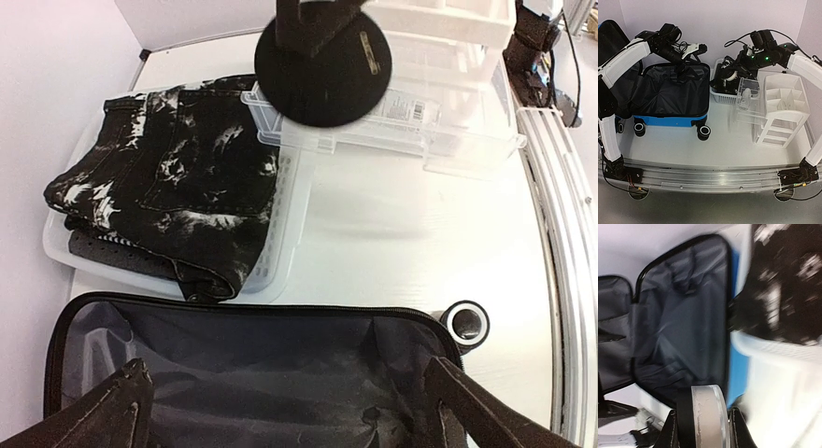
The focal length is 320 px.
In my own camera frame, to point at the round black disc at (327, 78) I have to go up.
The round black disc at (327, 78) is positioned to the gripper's right.
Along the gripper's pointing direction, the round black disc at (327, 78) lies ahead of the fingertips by 65 mm.
